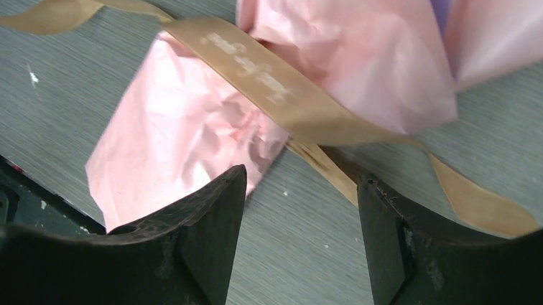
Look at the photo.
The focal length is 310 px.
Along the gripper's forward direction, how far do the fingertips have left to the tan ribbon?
15 millimetres
